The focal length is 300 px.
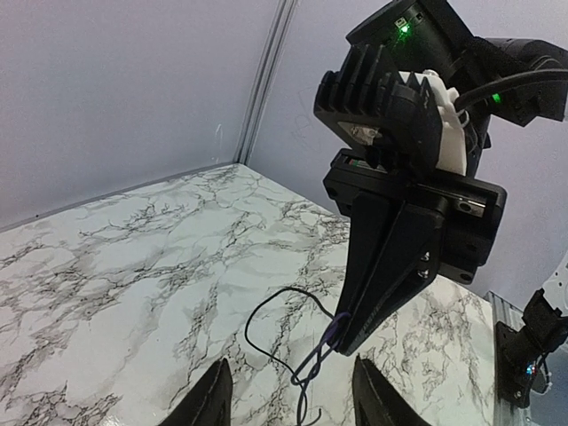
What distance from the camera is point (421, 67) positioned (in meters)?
0.157

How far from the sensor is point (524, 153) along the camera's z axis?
0.465 metres

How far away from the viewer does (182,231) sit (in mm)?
455

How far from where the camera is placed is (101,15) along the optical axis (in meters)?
0.310

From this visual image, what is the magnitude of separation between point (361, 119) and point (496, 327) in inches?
23.21

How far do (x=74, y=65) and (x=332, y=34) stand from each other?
1.774 ft

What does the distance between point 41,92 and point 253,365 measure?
1.503ft

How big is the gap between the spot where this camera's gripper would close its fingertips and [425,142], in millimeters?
91

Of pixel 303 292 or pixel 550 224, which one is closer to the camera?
pixel 303 292

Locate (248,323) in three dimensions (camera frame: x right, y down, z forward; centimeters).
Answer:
(-4.9, 12.6, 34.4)

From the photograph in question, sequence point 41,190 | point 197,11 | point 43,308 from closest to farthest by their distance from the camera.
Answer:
point 43,308, point 41,190, point 197,11

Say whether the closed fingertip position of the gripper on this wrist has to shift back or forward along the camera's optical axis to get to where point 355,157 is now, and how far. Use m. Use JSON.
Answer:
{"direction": "forward", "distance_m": 0.075}

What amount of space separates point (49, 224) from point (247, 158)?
548mm

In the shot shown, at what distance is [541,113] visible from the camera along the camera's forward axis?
0.145m

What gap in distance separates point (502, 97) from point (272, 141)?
0.646m

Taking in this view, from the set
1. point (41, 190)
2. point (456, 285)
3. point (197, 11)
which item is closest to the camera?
point (41, 190)

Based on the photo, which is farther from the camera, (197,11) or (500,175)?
(500,175)

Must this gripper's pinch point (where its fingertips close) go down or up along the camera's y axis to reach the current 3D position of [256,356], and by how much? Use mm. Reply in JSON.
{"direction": "down", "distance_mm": 99}

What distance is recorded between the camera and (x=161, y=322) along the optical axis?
303mm

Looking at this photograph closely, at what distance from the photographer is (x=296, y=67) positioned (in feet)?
2.195

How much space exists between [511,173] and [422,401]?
47.2 cm

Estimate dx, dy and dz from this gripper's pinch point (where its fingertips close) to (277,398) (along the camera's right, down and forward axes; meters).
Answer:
(-0.013, 0.130, 0.174)

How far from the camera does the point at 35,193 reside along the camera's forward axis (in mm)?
359

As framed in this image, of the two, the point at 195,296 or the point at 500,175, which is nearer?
the point at 195,296

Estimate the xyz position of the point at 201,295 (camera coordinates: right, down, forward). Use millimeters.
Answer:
(-111, 97, 357)

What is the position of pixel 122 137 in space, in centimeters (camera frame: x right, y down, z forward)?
(-30.0, -14.6, 46.7)

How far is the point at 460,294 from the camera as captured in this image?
0.530 metres
